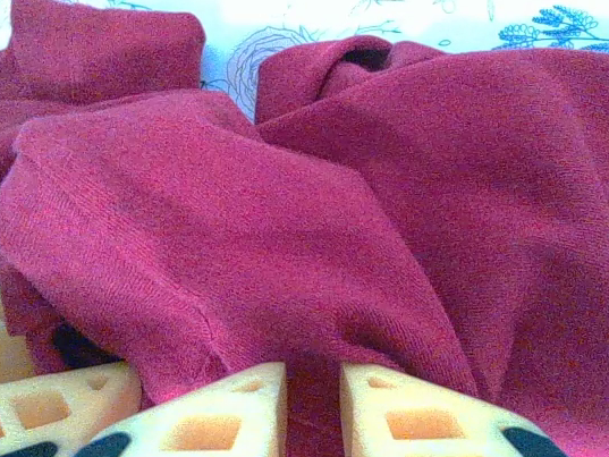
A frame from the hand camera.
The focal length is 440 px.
Query: Which is at less depth: the t-shirt @ x=316, y=235 or the surface at x=316, y=66?
a. the surface at x=316, y=66
b. the t-shirt @ x=316, y=235
Result: b.
Query: From the camera's point of view, is the surface at x=210, y=333 more than 1.5 inches away?
a. Yes
b. No
Result: a.
Query: how far away is the surface at x=571, y=304 from the camera in this shot
a. 2.3 inches
b. 1.2 inches
c. 4.1 inches
d. 0.7 inches
Result: c.
Query: Find the distance between the surface at x=11, y=237 and the t-shirt @ x=316, y=235.
a. 1.4 inches
b. 2.6 inches
Result: b.
Query: Give me the range from the camera to the surface at x=443, y=337.
a. 1.8 inches
b. 3.6 inches
c. 15.1 inches
d. 7.4 inches
Result: b.
Query: Guess how far the surface at x=225, y=229 is from the lens.
a. 7.6 inches
b. 3.6 inches
c. 15.9 inches
Result: b.
